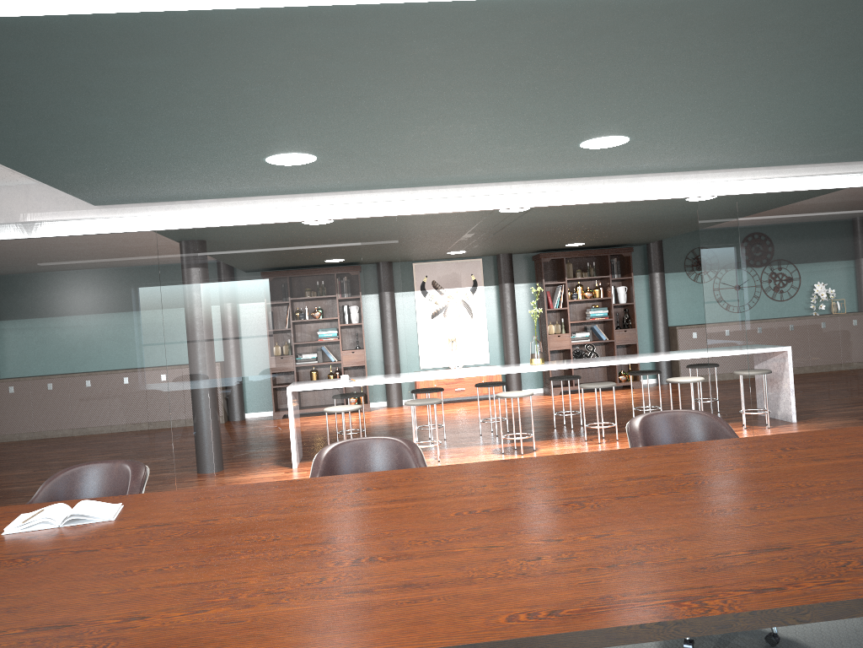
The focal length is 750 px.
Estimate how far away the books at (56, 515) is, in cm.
213.4
